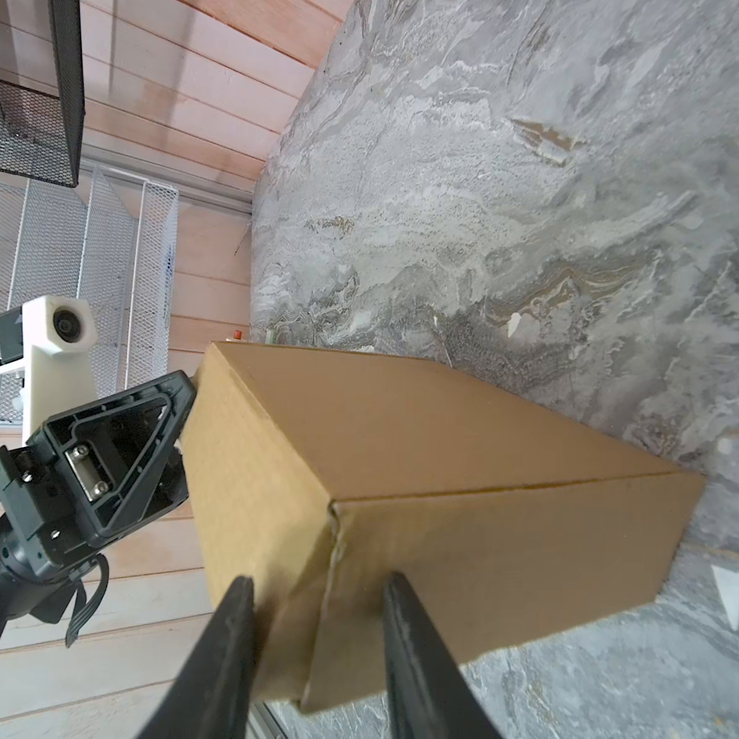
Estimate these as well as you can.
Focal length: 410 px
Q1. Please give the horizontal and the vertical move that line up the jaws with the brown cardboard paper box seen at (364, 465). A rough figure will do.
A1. Before approaching the brown cardboard paper box, the arm must first move 1 cm to the right and 2 cm up.

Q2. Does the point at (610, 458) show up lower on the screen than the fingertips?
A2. No.

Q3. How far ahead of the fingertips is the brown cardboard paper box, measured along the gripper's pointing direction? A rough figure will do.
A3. Counting only the direction the gripper points, the brown cardboard paper box is ahead of the jaw tips by 2 cm.

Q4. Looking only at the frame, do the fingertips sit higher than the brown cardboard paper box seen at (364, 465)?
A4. No.

